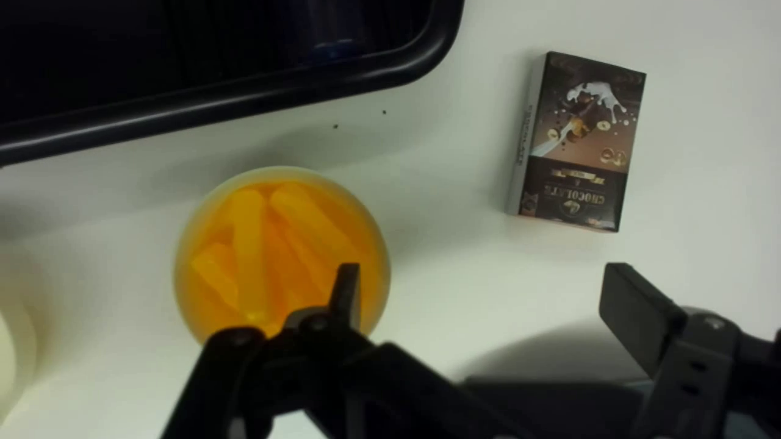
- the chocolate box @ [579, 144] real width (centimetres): 5.3
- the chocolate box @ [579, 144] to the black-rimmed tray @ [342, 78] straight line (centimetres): 11.3
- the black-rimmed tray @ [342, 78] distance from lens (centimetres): 17.8
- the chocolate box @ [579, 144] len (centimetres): 7.6
